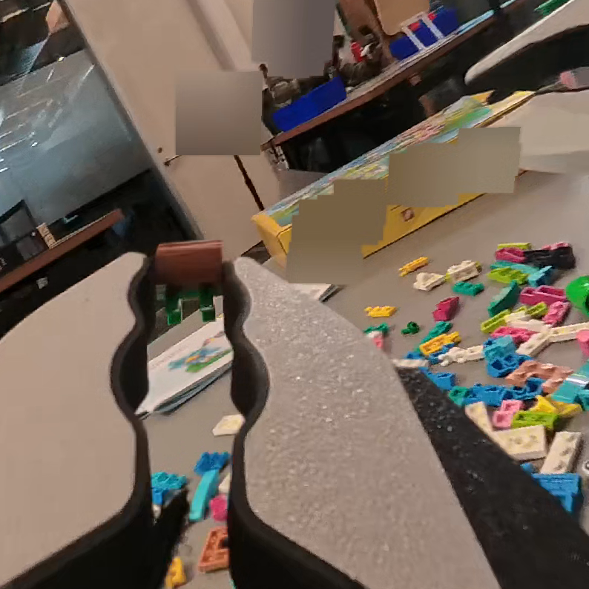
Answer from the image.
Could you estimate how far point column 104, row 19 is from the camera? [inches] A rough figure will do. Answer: 161 inches.
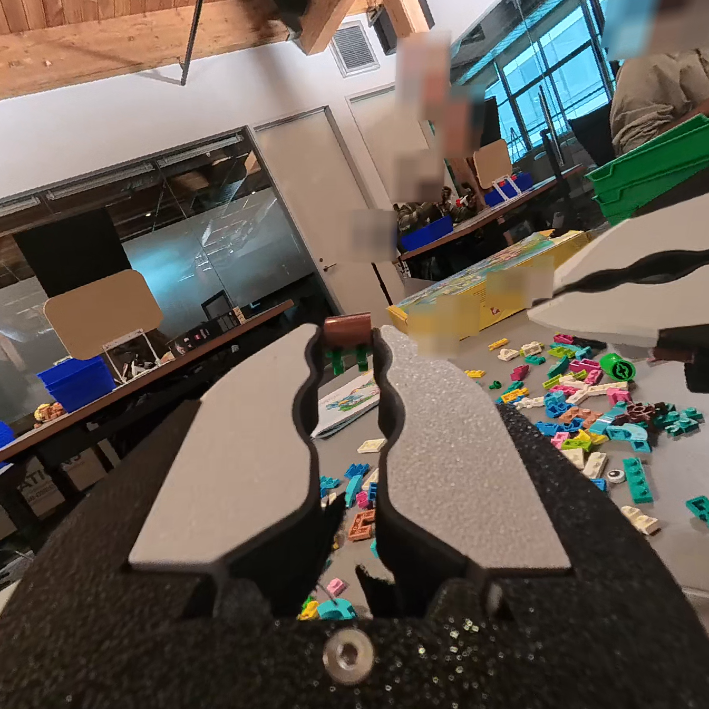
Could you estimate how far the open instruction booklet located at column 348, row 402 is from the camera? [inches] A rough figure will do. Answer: 21 inches.
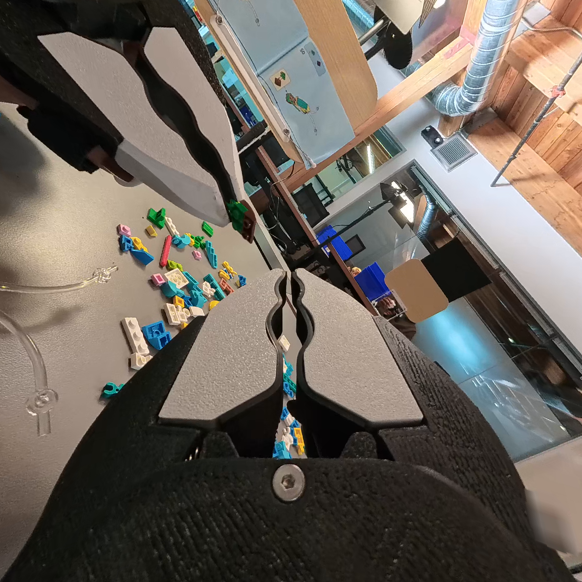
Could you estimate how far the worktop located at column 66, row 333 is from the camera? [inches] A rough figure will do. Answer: 5 inches.
